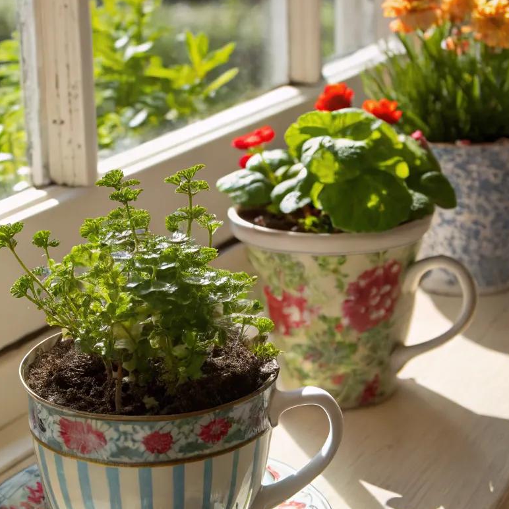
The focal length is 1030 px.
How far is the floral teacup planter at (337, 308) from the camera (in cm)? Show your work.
Edge pixels: (228, 210), (472, 314)
Physical span ≈ 20.9 cm
Span in the image = √((472 − 228)² + (314 − 210)²) = 265 px
Distance = focal length × physical span / span in the image = 1030 × 20.9 / 265 = 81.2 cm
